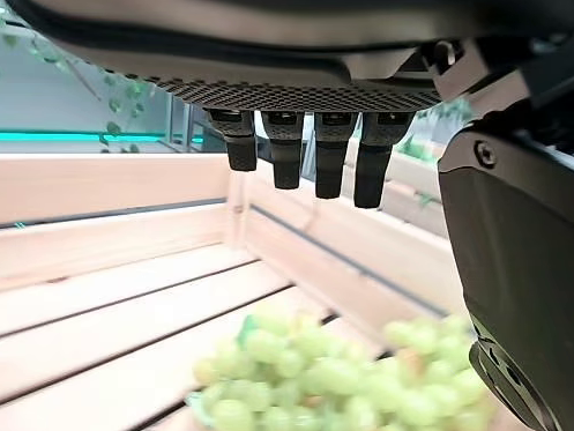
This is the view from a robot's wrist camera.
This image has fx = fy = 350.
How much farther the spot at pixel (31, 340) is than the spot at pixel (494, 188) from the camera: 8.6 in.
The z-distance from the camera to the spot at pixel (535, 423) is 3.1 in.
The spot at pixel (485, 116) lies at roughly 2.4 in from the camera.
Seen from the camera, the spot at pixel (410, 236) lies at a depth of 12.8 in.
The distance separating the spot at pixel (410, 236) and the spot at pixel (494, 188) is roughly 10.8 in.
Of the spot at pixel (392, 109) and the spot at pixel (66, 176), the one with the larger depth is the spot at pixel (66, 176).
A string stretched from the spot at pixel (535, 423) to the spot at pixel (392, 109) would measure 3.2 in.
